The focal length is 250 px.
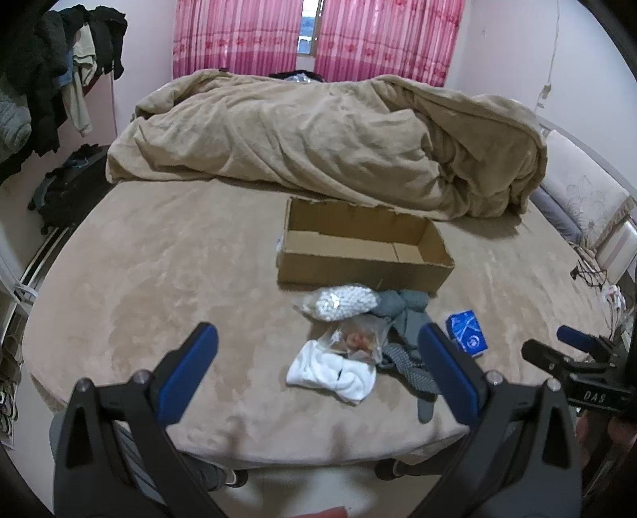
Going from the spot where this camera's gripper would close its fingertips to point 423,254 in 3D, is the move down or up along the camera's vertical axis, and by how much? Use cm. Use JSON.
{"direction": "up", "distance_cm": 4.2}

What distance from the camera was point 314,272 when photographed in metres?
0.318

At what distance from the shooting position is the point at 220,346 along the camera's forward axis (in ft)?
0.864

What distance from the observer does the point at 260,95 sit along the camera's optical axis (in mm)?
523

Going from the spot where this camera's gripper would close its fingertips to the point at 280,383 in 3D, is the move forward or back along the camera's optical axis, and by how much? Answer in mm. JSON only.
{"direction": "forward", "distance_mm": 116}

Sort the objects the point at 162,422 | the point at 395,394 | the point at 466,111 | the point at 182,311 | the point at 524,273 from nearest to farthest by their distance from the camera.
the point at 162,422, the point at 395,394, the point at 182,311, the point at 466,111, the point at 524,273

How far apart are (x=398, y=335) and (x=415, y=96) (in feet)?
1.803

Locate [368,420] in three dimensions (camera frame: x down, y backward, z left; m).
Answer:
(0.187, -0.232, -0.059)

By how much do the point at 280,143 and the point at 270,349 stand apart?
1.297ft

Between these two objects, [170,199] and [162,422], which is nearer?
[162,422]

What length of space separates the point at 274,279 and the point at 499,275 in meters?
0.479

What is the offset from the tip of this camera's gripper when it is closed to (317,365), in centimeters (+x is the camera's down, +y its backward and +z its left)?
(7.9, -11.0, -0.1)

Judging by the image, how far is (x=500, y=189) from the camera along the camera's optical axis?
49.1cm

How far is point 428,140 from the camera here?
0.462m

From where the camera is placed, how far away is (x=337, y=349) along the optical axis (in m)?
0.250

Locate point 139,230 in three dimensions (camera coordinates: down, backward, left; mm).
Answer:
(-53, -370, 333)

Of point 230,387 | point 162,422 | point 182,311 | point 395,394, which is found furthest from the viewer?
point 182,311

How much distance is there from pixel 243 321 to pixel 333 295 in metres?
0.122

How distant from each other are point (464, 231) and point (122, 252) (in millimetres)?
746

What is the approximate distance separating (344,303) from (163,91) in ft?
2.256

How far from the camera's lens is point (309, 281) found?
333 millimetres

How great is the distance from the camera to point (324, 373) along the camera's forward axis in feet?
0.775

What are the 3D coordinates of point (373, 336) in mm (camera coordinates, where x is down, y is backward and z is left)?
(85, -250, -62)

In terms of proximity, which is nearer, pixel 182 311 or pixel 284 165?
pixel 182 311

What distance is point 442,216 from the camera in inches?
21.55

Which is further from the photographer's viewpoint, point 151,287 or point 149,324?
point 151,287

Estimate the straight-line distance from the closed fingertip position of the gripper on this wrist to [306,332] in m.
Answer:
0.173
